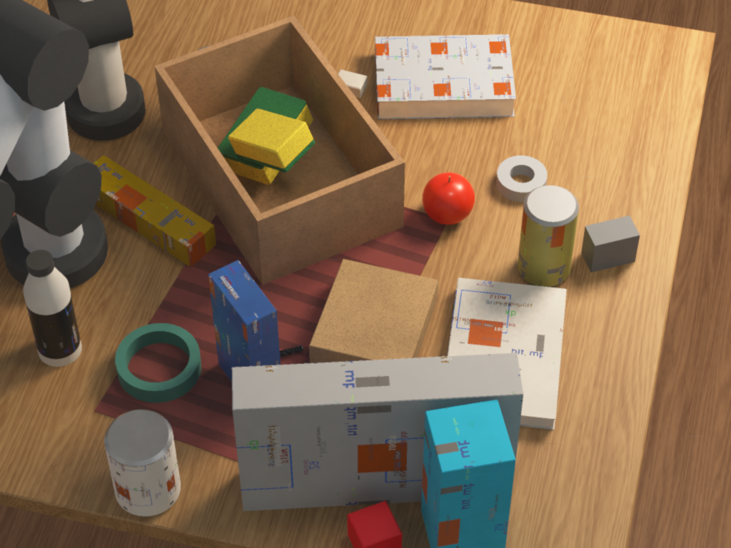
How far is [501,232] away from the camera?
86.73 inches

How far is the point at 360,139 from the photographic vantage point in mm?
2201

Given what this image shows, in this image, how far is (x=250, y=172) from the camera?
86.98 inches

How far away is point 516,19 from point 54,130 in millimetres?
763

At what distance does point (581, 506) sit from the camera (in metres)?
1.945

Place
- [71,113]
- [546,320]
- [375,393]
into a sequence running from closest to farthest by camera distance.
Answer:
[375,393]
[546,320]
[71,113]

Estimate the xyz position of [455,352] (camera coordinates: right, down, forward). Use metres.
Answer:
(0.107, 0.093, 2.055)

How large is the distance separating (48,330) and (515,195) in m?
0.621

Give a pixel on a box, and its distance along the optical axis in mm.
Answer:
[153,213], 2171 mm

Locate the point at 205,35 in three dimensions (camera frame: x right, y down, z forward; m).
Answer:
(-0.225, -0.335, 2.436)

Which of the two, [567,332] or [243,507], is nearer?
[243,507]

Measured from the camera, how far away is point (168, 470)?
189.0 centimetres

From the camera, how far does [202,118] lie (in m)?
2.322

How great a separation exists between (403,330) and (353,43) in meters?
0.542

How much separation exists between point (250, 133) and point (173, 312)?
242 millimetres

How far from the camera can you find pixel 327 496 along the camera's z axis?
1930 mm

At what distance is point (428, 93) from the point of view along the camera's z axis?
2313mm
